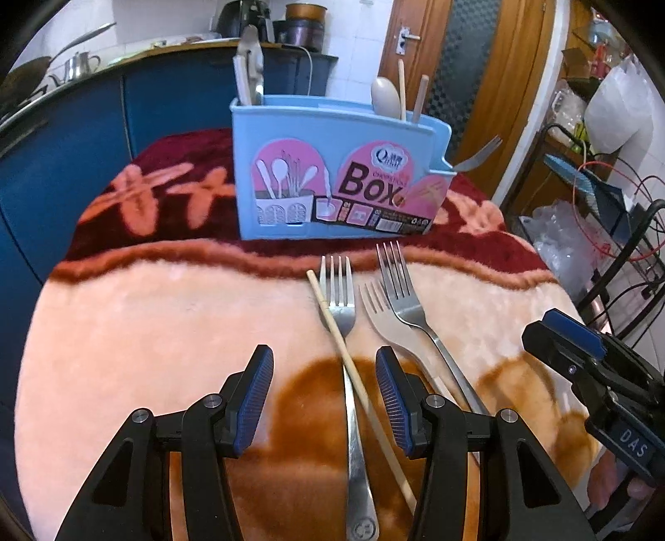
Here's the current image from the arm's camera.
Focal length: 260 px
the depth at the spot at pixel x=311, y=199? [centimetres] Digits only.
18.3

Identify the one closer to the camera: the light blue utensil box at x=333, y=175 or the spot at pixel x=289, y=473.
spot at pixel x=289, y=473

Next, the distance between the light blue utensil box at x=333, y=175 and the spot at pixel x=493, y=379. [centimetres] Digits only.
18.6

